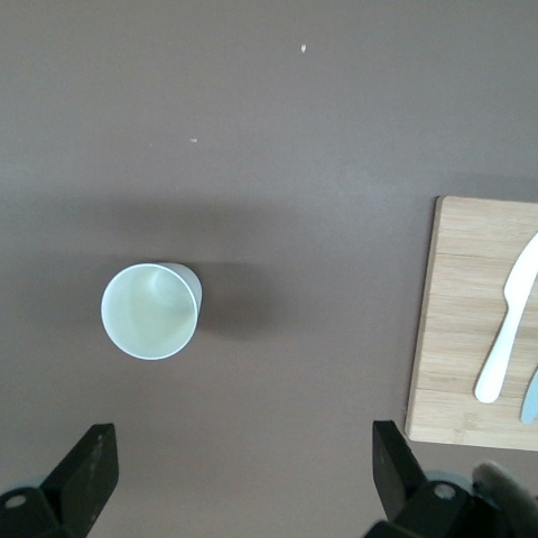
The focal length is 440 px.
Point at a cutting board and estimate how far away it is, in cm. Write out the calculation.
Pixel: (480, 235)
Opposite edges: (516, 449), (536, 204)
Apparent span = √((536 - 516)² + (449 - 204)²) = 246 px
Actual span ≈ 23.6 cm
Distance = focal length × actual span / apparent span = 440 × 23.6 / 246 = 42.2 cm
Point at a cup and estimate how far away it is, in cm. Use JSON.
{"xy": [151, 299], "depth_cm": 40.9}
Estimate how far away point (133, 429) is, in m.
0.43
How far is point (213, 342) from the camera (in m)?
0.42
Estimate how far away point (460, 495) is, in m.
0.10
